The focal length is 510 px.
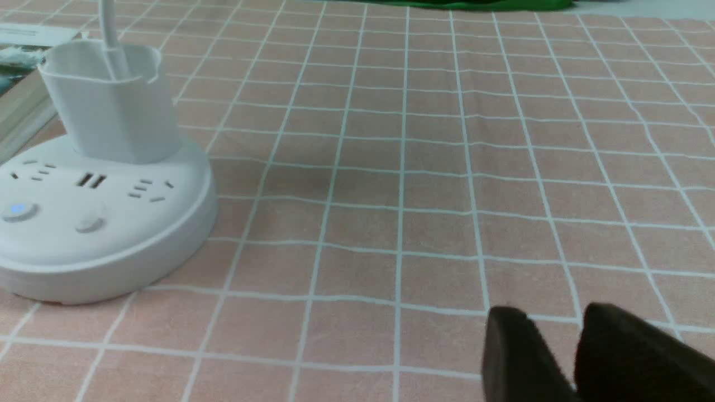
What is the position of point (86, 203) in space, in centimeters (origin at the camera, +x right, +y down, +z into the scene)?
(-16.0, -0.4, 28.9)

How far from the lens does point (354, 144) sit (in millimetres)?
398

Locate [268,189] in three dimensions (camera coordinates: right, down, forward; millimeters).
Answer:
(-69, -14, 353)

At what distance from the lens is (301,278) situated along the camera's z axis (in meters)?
0.295

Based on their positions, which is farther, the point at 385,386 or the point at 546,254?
the point at 546,254

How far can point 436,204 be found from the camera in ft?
1.137

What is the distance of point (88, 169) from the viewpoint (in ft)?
1.022

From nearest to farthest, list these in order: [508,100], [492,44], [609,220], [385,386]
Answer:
[385,386], [609,220], [508,100], [492,44]

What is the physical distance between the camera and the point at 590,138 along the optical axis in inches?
16.20

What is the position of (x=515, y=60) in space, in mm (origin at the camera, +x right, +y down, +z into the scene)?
(151, -153, 518)

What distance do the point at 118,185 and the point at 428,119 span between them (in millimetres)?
244

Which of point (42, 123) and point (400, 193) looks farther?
point (42, 123)

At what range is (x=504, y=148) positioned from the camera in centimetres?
39.8

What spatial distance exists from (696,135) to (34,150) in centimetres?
49.2

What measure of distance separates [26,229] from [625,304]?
1.082 feet

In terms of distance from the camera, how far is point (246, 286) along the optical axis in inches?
11.41

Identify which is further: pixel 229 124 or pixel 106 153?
pixel 229 124

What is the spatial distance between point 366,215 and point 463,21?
0.361 meters

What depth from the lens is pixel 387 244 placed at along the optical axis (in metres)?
0.317

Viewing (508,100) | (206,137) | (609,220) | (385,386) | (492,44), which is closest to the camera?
(385,386)

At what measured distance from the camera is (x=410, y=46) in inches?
21.14

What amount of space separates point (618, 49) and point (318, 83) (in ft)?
1.070

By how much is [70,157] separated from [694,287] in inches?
15.17
